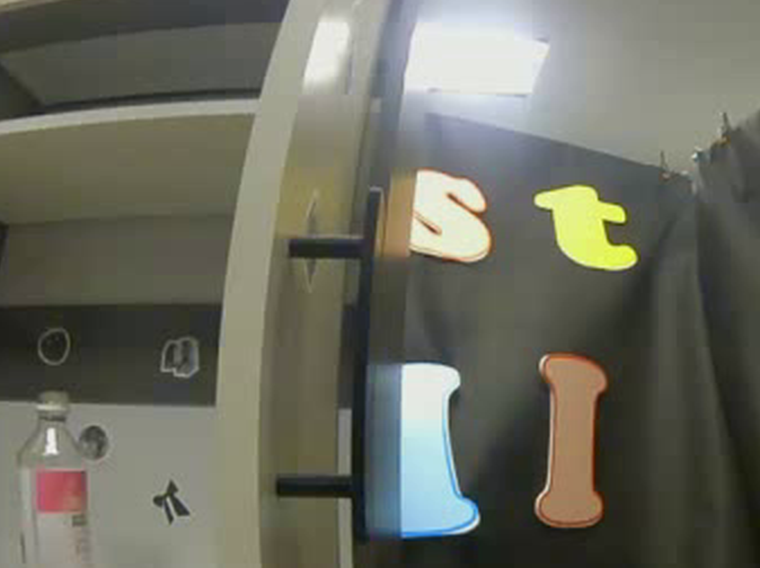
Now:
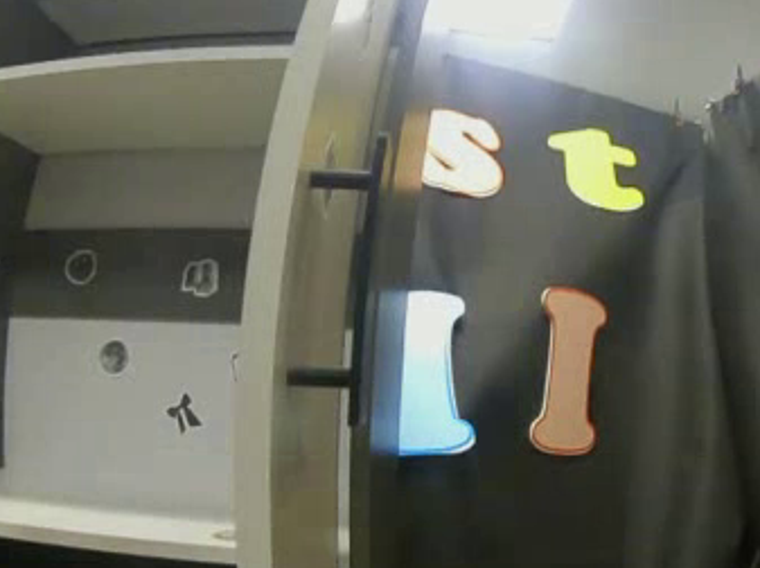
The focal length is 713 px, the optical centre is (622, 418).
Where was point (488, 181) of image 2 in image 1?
[476, 244]
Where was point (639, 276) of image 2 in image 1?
[637, 336]
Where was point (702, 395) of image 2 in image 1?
[710, 454]
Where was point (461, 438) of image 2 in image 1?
[465, 517]
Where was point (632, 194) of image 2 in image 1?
[624, 252]
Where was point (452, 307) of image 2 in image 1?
[447, 379]
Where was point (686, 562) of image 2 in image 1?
out of view
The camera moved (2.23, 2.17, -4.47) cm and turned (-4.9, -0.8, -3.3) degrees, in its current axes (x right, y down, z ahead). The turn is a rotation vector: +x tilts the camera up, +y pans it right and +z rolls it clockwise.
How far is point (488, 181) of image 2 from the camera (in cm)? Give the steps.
Same point in image 1: (476, 244)
Lens distortion: too large to triangulate
Depth ≈ 110.1 cm
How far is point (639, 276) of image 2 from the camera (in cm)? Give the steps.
Same point in image 1: (637, 336)
Lens distortion: too large to triangulate
Depth ≈ 123.7 cm
